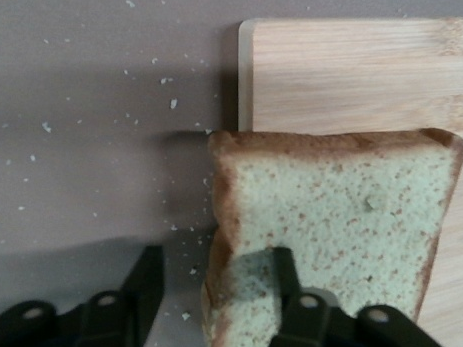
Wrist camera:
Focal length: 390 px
For the jaws to reach the cutting board at (x=403, y=78), they need to travel 0.082m to the right, 0.081m up and 0.017m forward.
